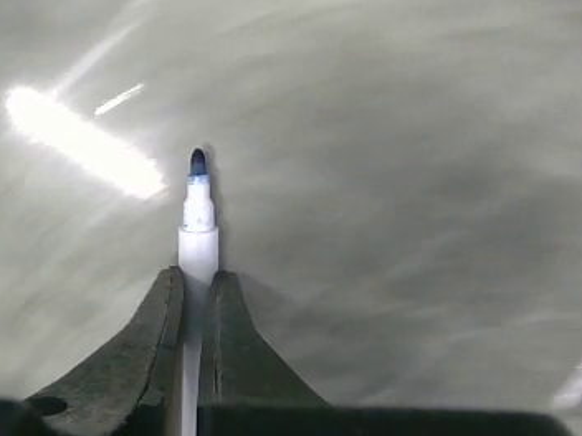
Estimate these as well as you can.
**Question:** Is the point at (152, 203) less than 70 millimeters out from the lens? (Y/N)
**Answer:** N

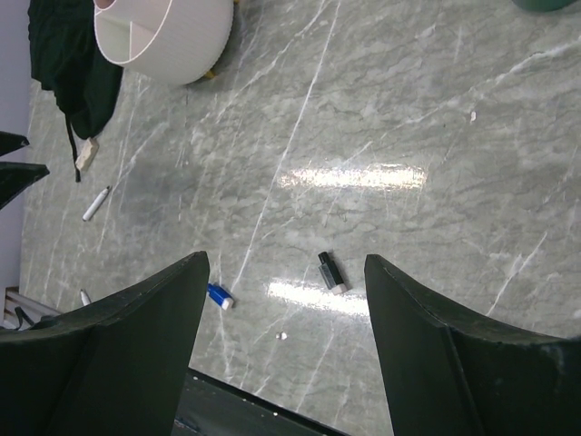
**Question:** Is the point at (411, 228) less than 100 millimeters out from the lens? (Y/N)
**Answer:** N

